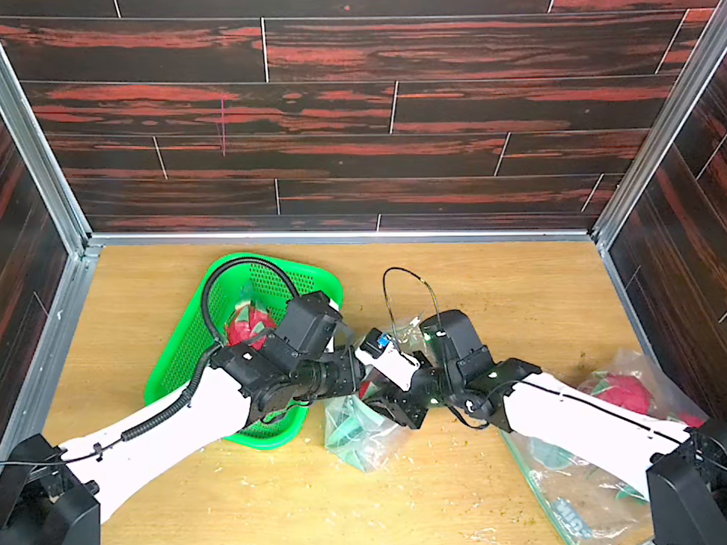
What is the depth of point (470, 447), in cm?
92.7
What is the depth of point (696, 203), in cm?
96.1
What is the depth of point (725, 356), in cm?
88.9
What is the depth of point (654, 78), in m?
0.97
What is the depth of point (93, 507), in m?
0.42
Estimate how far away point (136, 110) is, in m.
1.00
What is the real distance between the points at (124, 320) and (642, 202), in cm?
108.4
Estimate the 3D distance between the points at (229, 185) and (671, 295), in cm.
88.7
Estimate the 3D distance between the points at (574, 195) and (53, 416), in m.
1.13
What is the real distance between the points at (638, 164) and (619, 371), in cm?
42.7
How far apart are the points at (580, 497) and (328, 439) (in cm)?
40.6
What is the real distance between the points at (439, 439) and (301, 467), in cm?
23.8
